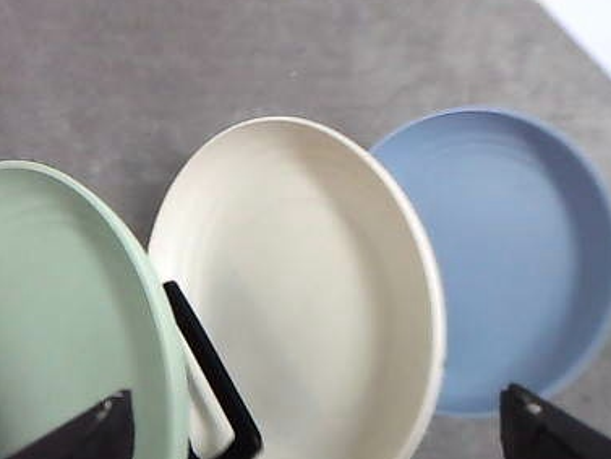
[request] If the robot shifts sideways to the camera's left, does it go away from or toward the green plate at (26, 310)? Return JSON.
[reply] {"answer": "toward"}
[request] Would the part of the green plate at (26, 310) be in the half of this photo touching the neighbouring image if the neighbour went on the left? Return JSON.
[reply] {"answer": "yes"}
